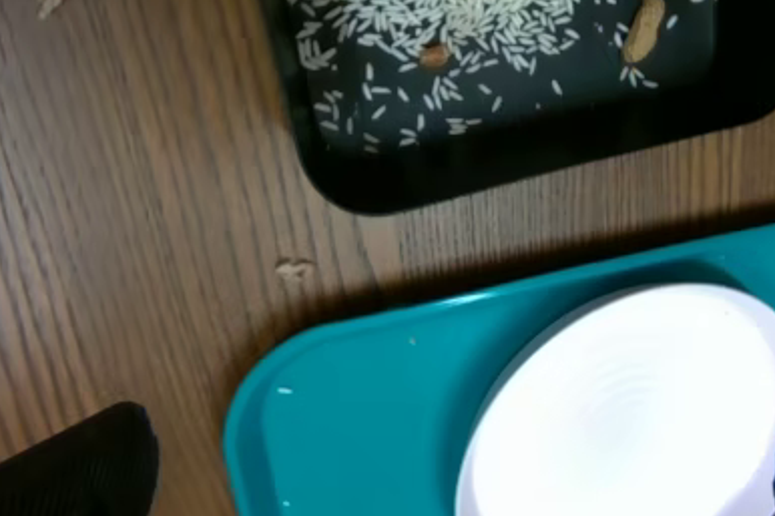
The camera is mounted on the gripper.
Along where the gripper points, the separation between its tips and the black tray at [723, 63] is 19.8 centimeters.
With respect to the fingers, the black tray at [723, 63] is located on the right.
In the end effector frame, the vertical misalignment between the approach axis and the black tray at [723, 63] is 0.8 centimeters up.
